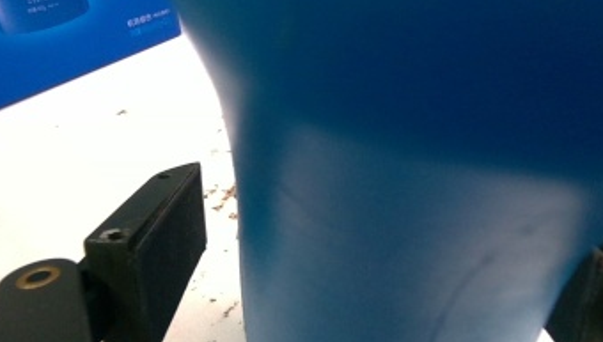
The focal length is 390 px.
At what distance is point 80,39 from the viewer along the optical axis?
312mm

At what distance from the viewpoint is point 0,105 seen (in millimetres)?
282

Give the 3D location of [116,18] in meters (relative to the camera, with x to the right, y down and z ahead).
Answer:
(-0.160, -0.132, 0.330)

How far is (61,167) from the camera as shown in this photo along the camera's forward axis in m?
0.230

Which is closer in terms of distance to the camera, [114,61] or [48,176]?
[48,176]

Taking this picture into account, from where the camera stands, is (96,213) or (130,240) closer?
(130,240)

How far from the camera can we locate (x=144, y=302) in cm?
6.9

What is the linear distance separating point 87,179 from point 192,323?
0.388ft

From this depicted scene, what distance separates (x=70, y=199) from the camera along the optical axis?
0.209 m

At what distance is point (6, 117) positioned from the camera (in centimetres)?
27.5

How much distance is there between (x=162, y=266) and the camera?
77 millimetres

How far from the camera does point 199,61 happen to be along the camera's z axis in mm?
342

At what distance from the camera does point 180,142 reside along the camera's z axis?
0.248 metres

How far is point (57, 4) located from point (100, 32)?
0.038 meters

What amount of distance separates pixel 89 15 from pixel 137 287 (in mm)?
318

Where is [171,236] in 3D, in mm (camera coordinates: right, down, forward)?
(-27, 14, 80)

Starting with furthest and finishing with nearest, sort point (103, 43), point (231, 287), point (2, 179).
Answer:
point (103, 43)
point (2, 179)
point (231, 287)

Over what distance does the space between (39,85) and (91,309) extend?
0.304 m

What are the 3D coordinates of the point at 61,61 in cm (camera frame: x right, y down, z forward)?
(-19.2, -8.8, 30.6)

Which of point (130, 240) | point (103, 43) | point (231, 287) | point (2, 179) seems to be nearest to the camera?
point (130, 240)

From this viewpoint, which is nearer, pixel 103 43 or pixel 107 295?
pixel 107 295

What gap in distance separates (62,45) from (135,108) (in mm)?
89

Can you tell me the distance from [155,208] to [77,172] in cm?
18.1
